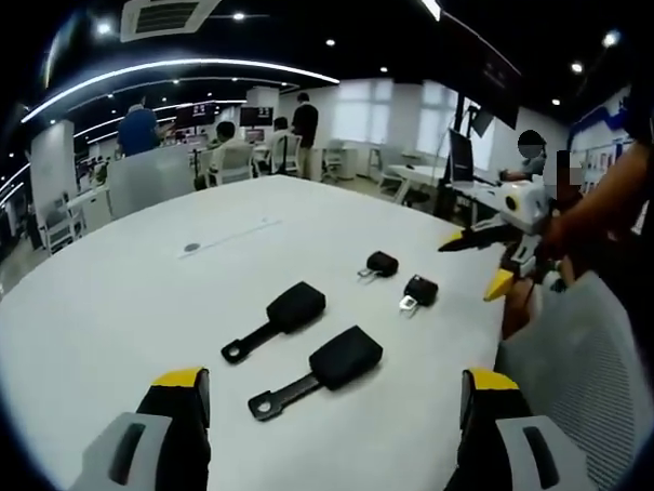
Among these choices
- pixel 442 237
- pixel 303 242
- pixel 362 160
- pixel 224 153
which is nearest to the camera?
pixel 303 242

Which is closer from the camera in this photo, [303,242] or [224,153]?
[303,242]

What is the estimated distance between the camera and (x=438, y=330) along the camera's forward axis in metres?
0.28

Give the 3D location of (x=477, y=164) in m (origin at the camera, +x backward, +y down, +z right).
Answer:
(-3.199, -1.453, 2.592)

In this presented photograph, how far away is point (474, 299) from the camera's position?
0.34 metres

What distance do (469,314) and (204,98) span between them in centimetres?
666.9

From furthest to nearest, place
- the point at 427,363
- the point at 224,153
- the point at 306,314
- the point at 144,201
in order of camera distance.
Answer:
the point at 224,153 > the point at 144,201 > the point at 306,314 > the point at 427,363

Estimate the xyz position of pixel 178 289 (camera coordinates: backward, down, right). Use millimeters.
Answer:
(-324, 70, -251)

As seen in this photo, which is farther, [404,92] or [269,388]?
[404,92]

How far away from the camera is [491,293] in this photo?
23.0 centimetres

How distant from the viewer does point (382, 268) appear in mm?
393

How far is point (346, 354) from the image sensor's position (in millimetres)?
218

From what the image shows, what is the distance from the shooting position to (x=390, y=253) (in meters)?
0.47

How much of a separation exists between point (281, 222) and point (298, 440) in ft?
1.65

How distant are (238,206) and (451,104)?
4417 mm

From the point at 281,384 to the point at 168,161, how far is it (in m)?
1.07

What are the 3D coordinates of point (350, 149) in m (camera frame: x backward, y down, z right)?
(-4.772, -2.133, 0.517)

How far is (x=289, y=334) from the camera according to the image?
0.27 meters

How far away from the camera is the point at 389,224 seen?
61.4cm

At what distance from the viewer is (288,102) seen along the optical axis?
543.9 cm

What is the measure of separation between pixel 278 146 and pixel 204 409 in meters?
3.12

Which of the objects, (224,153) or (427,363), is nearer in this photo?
(427,363)

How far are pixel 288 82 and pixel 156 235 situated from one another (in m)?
6.06
